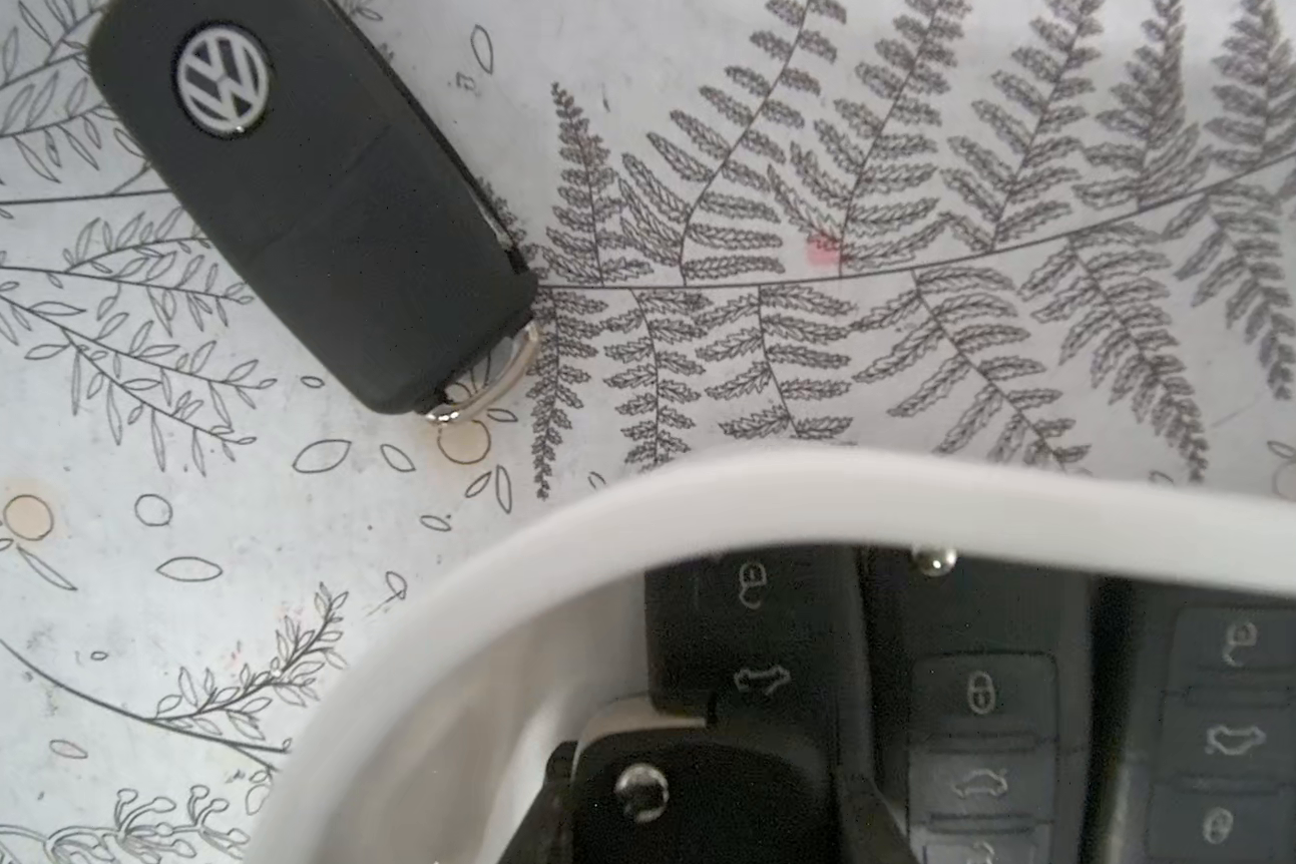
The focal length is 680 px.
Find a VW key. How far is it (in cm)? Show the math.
Location: (310, 162)
Edge pixels: (218, 252), (413, 96)
Size in the image = √((413 - 218)² + (252 - 96)²) = 250 px
Physical size ≈ 3.4 cm
Distance from the camera = focal length × physical size / size in the image = 680 × 3.4 / 250 = 9.2 cm
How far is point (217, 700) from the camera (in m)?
0.124
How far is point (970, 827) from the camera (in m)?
0.103
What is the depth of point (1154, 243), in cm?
10.7
